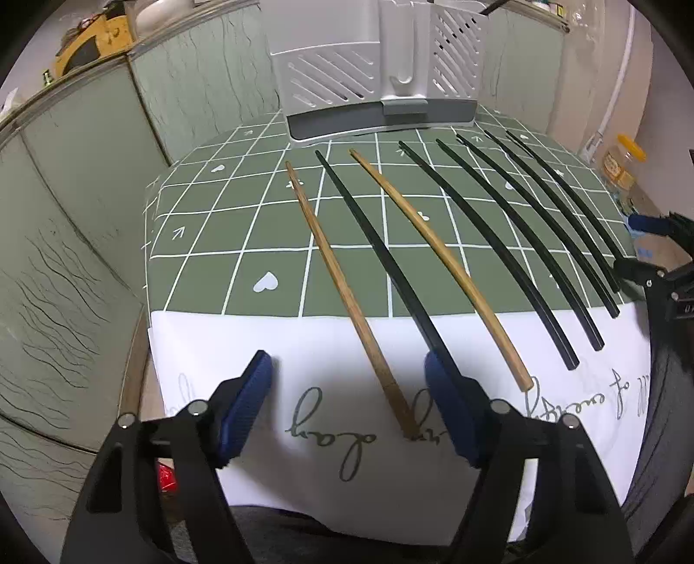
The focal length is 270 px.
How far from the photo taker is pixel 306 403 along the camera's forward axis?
0.368ft

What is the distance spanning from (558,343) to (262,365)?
15.8cm

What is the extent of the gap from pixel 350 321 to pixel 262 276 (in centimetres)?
6.2

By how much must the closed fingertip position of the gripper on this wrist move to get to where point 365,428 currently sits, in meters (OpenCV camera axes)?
(0.008, 0.026, -0.026)

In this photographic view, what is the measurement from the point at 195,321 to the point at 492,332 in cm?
16.9

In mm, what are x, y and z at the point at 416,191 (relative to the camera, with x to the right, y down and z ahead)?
(53, -75, 191)

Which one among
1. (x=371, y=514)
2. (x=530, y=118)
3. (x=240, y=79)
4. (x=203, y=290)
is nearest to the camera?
(x=371, y=514)

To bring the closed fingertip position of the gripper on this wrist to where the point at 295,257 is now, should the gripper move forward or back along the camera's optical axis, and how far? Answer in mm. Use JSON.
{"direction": "forward", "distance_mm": 33}

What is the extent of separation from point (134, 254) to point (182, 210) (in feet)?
1.911

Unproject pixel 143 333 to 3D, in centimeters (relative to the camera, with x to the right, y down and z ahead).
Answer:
(-58.4, 12.8, 59.1)

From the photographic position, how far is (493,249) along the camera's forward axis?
6.14 inches

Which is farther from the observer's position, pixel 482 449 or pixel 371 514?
pixel 371 514

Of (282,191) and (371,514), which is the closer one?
(371,514)

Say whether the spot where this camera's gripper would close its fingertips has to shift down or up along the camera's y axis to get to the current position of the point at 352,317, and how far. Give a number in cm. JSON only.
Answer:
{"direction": "up", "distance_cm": 2.0}

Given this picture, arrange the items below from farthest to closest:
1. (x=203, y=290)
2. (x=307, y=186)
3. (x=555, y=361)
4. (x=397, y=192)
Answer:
(x=307, y=186)
(x=397, y=192)
(x=203, y=290)
(x=555, y=361)

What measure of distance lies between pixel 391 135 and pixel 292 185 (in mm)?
131

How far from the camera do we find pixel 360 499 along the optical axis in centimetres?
8.8

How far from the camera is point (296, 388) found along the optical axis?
117mm

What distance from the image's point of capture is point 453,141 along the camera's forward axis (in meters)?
0.242

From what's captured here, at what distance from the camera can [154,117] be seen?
53.9 centimetres

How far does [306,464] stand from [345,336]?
65 mm

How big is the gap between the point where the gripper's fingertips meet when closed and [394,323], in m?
0.030

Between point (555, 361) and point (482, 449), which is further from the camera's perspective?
point (555, 361)

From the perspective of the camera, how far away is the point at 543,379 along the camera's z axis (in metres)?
0.107

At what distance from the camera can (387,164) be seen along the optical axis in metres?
0.216

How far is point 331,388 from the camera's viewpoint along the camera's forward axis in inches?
4.59

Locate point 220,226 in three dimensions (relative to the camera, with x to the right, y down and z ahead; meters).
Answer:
(-0.100, -0.049, 0.189)
